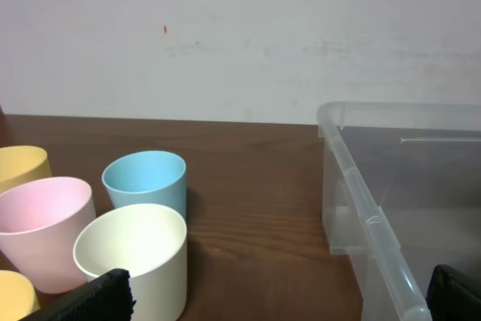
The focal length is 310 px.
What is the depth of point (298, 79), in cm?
56.7
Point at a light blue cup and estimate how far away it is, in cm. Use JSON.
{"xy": [144, 177], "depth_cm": 33.8}
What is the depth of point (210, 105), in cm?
60.0
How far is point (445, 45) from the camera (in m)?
0.53
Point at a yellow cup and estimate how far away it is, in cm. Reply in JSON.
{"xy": [10, 166], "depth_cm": 32.7}
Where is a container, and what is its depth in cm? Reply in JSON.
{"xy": [420, 158], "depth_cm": 35.5}
